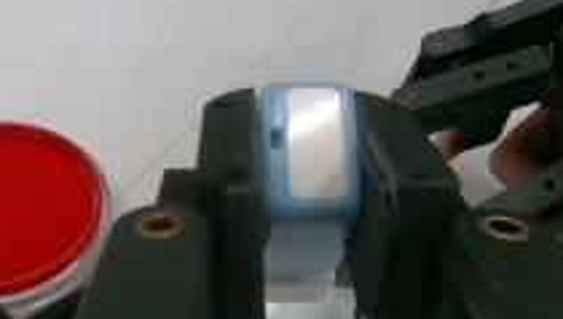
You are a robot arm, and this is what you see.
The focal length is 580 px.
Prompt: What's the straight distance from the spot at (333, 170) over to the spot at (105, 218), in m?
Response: Best guess: 0.14 m.

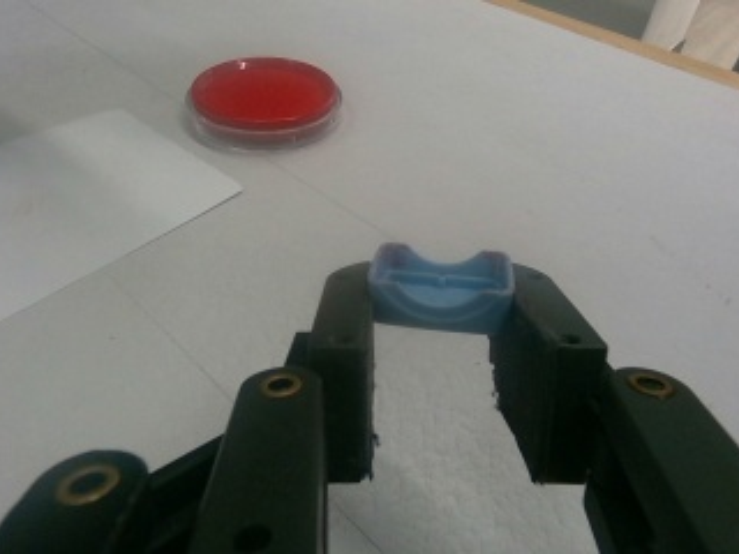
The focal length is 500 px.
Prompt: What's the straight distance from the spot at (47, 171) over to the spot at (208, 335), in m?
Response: Best guess: 0.13 m.

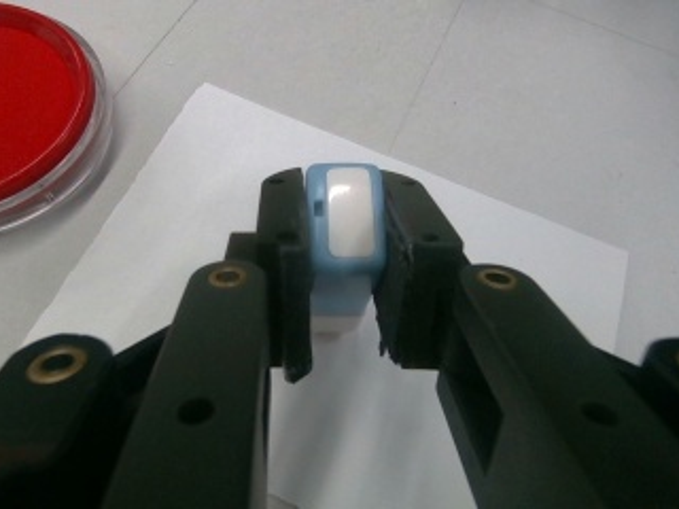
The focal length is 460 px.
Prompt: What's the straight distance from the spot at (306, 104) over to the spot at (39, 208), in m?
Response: Best guess: 0.09 m.

